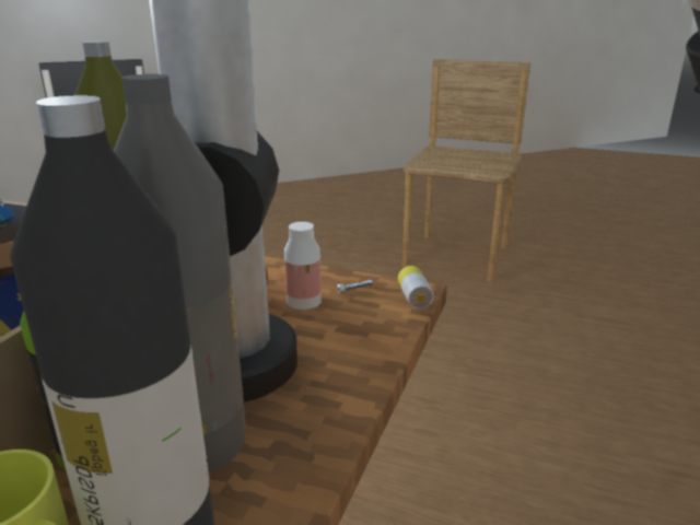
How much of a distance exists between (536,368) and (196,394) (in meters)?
1.692

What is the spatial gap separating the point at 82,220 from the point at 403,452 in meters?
1.385

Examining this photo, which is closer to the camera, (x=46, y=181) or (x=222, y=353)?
(x=46, y=181)

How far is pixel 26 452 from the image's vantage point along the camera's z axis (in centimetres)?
39.0

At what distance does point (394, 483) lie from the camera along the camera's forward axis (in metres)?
1.447

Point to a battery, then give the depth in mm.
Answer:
[416, 288], 723 mm

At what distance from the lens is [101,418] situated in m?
0.332

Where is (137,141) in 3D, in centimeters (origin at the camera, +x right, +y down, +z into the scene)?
(-14.1, -8.0, 38.7)

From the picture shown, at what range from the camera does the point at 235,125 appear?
0.489 m

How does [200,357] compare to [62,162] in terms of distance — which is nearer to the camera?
[62,162]

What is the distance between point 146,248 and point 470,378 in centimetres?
165.3

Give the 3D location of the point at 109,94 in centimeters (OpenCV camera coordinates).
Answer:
(-28.8, -20.2, 69.9)

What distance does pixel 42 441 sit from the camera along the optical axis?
49.7 cm

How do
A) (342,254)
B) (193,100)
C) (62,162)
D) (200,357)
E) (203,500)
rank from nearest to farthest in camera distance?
(62,162) < (203,500) < (200,357) < (193,100) < (342,254)

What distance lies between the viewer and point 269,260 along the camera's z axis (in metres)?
0.873

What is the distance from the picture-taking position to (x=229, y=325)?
457mm

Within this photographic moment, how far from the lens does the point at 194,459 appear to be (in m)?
0.385

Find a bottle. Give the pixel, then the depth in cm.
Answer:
[302,267], 71.2 cm

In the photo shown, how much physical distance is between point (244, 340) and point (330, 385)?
0.326 ft
